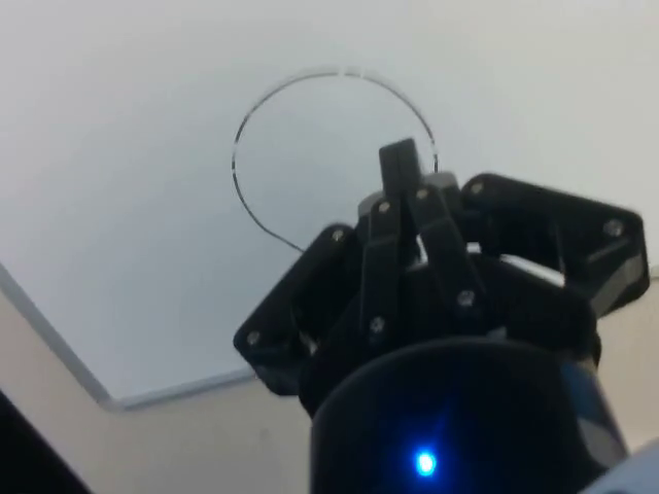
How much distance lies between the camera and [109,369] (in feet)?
1.97

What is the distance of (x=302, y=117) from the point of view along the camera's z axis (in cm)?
44.5

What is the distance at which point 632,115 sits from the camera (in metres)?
0.44

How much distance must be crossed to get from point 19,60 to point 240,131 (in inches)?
6.06

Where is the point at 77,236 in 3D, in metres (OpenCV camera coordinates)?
(-0.205, -0.018, 0.510)

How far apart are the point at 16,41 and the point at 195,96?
120 mm

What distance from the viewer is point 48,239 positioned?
1.682 ft

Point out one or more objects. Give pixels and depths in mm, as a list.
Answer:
- drawn circle [270,112]: 443 mm

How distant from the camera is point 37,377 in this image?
60.9cm

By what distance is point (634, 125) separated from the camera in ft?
1.46

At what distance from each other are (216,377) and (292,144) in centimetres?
25.8

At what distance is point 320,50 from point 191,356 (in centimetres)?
31.3

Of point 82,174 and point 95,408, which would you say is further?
point 95,408

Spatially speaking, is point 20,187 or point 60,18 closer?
point 60,18

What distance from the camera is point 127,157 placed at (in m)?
0.47

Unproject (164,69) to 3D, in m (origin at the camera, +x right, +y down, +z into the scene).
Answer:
(-0.113, -0.128, 0.428)

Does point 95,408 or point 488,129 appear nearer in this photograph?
point 488,129

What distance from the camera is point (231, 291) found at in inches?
21.28
